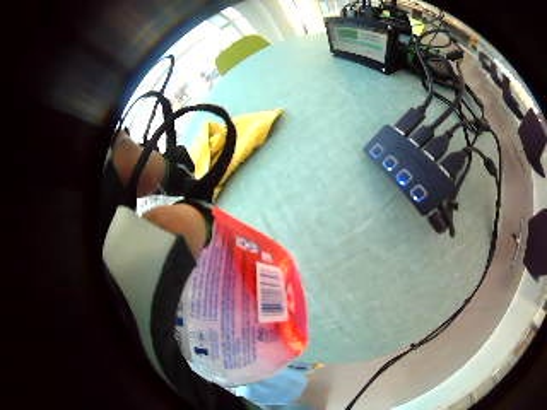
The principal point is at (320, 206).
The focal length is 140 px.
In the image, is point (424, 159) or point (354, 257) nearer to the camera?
point (424, 159)

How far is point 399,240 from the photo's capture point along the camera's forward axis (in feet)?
0.433

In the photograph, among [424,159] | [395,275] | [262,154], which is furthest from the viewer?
[262,154]

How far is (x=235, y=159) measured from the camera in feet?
0.599

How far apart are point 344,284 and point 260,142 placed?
0.726ft

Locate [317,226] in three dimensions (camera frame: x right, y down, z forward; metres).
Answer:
(-0.004, 0.022, 0.158)

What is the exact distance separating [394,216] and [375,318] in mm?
131

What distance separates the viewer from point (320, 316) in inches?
5.76

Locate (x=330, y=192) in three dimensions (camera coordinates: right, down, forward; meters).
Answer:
(0.011, -0.016, 0.157)

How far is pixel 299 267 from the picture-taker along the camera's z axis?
16.0 cm

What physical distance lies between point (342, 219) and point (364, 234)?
2.9cm

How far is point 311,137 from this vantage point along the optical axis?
0.548ft

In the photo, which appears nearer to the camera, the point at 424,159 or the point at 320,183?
the point at 424,159

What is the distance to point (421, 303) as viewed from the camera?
0.117m

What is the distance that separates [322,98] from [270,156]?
0.117 m

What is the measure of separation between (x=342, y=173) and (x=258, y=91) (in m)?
0.266

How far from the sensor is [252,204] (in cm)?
18.4

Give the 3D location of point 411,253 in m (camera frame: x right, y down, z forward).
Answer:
(0.099, 0.051, 0.127)

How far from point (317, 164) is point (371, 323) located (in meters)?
0.214

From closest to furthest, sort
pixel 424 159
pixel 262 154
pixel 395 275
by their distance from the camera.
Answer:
1. pixel 424 159
2. pixel 395 275
3. pixel 262 154

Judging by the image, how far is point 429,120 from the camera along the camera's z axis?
11.7 cm

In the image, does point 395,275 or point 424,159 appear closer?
point 424,159

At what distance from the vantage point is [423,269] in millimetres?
123
